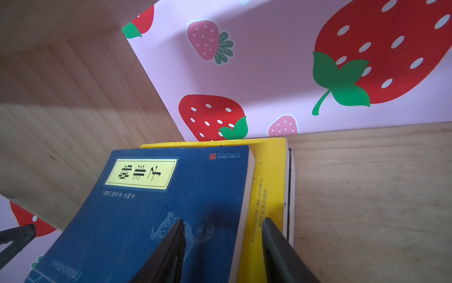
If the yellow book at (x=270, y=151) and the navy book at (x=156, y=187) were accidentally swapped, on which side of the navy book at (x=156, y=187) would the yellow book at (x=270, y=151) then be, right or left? Left.
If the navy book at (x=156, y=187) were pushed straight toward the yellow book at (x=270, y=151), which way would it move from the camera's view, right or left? Right.
